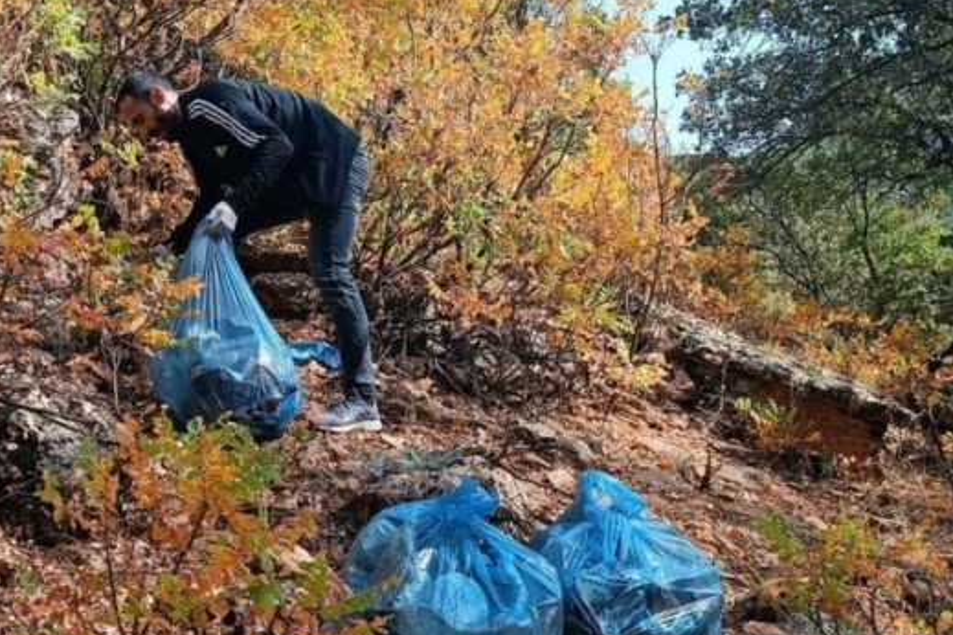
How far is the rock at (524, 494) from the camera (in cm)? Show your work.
Edge pixels: (487, 476), (553, 507)
Physical size ≈ 22.4 cm
Size in the image = √((553 - 487)² + (507 - 476)²) = 73 px
Focal length ≈ 1030 px
Distance from the camera = focal length × physical size / size in the image = 1030 × 22.4 / 73 = 316.1 cm
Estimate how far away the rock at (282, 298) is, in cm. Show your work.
Edge pixels: (255, 295), (320, 295)
Physical size ≈ 32.7 cm
Size in the image = 320 - 255 = 65 px
Distance from the camera = focal length × physical size / size in the image = 1030 × 32.7 / 65 = 518.2 cm
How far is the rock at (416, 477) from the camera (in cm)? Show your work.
Edge pixels: (356, 495), (489, 468)
Physical size ≈ 39.9 cm
Size in the image = √((489 - 356)² + (495 - 468)²) = 136 px
Distance from the camera = focal length × physical size / size in the image = 1030 × 39.9 / 136 = 302.2 cm
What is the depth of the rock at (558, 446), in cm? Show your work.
Edge pixels: (511, 424), (596, 461)
Physical size ≈ 35.8 cm
Size in the image = √((596 - 511)² + (461 - 424)²) = 93 px
Distance from the camera = focal length × physical size / size in the image = 1030 × 35.8 / 93 = 396.5 cm
